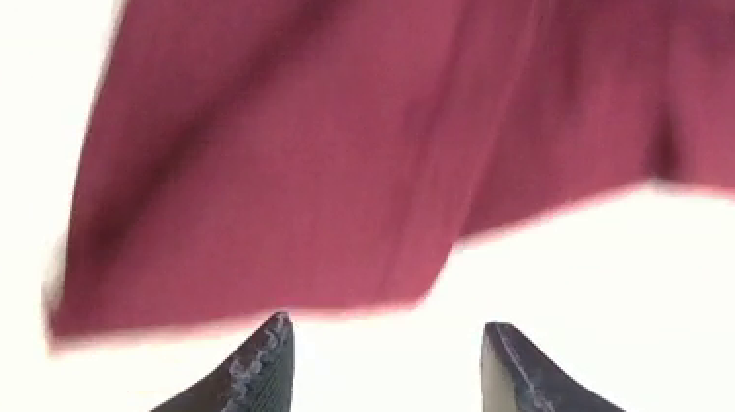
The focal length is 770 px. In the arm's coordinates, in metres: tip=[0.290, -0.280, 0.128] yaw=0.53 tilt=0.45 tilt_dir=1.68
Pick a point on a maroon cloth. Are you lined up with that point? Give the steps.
Maroon cloth: at (444, 4)
Going straight down, the gripper lands at: (326, 134)
Offset right in the picture ~ 0.039 m
Offset up in the picture ~ 0.040 m
Picture right, in the arm's axes = (cos(yaw), sin(yaw)) = (cos(0.53), sin(0.53)) = (0.863, 0.506)
Picture up, in the arm's axes = (-sin(yaw), cos(yaw)) = (-0.506, 0.863)
Move = offset right * picture right + offset up * picture up = 0.039 * (0.863, 0.506) + 0.040 * (-0.506, 0.863) = (0.013, 0.054) m
New position = tip + move = (0.290, -0.280) + (0.013, 0.054) = (0.303, -0.226) m
Distance to move = sqrt(0.013**2 + 0.054**2) = 0.056 m
Lined up (within 0.02 m)? 0.056 >= 0.02, so no
